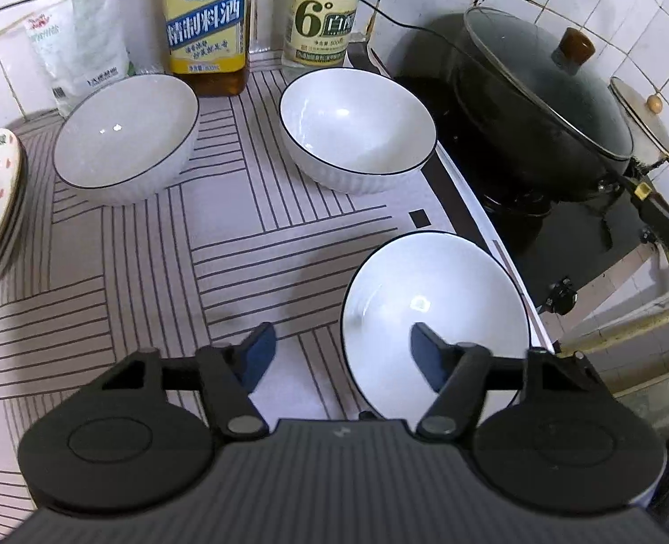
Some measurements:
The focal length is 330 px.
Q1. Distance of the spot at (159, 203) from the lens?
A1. 23.4cm

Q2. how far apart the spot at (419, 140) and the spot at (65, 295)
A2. 30.3cm

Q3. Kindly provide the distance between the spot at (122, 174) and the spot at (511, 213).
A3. 42.3cm

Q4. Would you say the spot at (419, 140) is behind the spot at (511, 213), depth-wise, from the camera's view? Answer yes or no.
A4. no

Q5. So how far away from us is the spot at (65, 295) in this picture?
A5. 19.2cm

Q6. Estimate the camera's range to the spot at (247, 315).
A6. 21.7cm

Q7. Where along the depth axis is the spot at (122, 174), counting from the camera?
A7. 23.2cm

